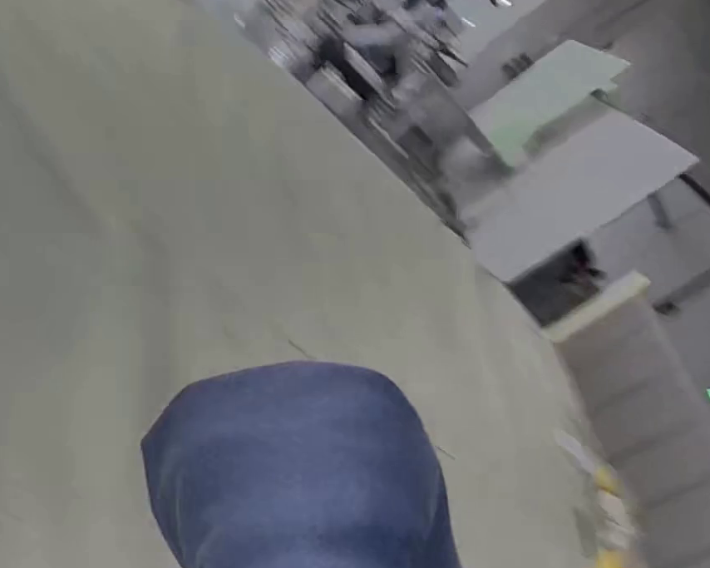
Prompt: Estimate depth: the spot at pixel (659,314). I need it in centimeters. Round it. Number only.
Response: 126

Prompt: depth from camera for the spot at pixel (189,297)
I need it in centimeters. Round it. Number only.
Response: 32

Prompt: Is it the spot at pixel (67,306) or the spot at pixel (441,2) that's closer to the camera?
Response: spot at pixel (67,306)

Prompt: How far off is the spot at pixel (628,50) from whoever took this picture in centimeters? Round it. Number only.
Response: 621

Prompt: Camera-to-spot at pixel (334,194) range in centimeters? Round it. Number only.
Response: 68

